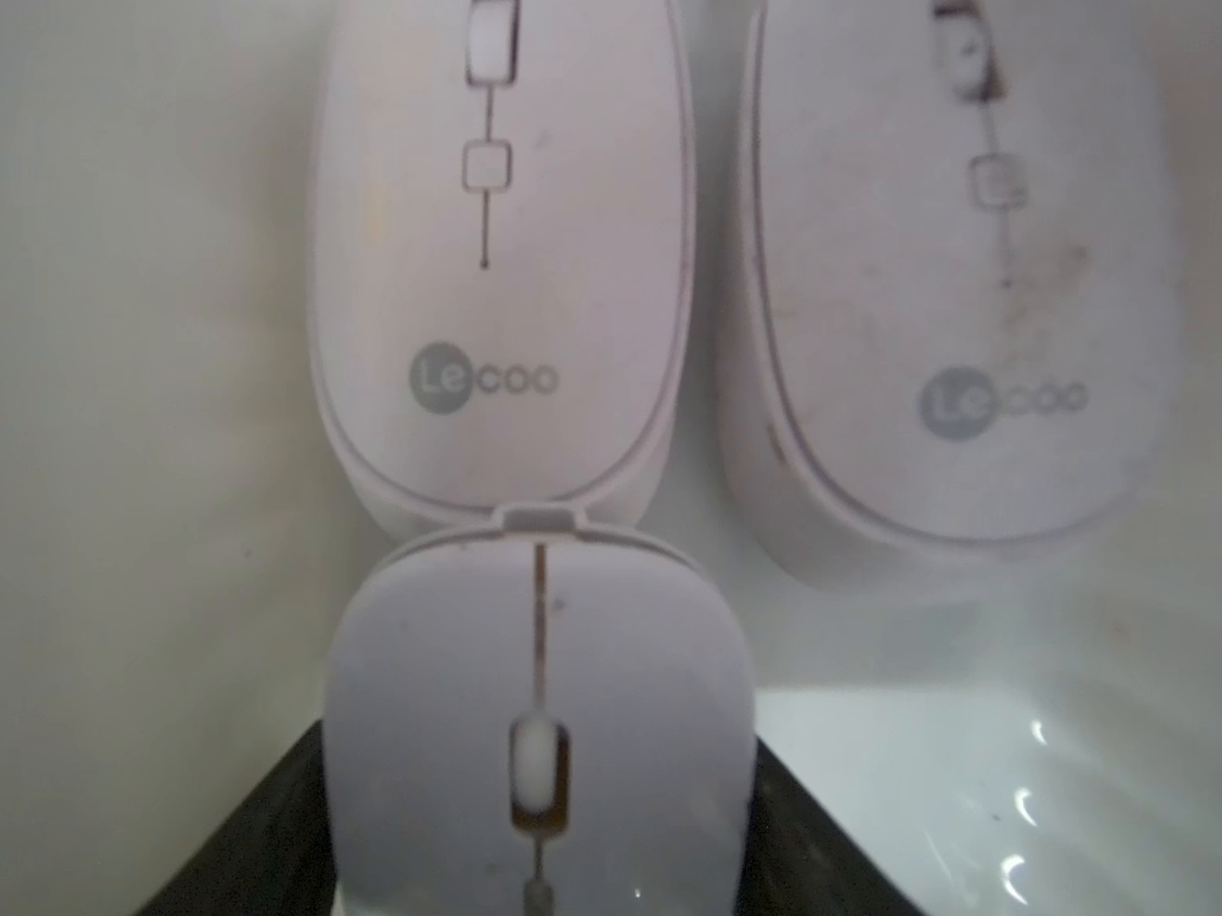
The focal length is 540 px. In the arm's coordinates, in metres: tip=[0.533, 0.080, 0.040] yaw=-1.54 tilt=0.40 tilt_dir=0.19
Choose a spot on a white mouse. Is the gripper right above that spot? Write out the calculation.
White mouse: pixel (539, 730)
Spot straight below the gripper: (534, 759)
Gap right in the image ≈ 0.002 m
Gap up in the image ≈ 0.021 m
Image right, in the arm's axes = (cos(yaw), sin(yaw)) = (cos(-1.54), sin(-1.54)) = (0.031, -1.000)
Image up, in the arm's axes = (-sin(yaw), cos(yaw)) = (1.000, 0.031)
Move = gap right * image right + gap up * image up = 0.002 * (0.031, -1.000) + 0.021 * (1.000, 0.031) = (0.021, -0.001) m
New position = tip + move = (0.533, 0.080) + (0.021, -0.001) = (0.554, 0.079) m
Distance to move = sqrt(0.021^2 + (-0.001)^2) = 0.021 m
Lined up (within 0.02 m)? 0.021 >= 0.02, so no
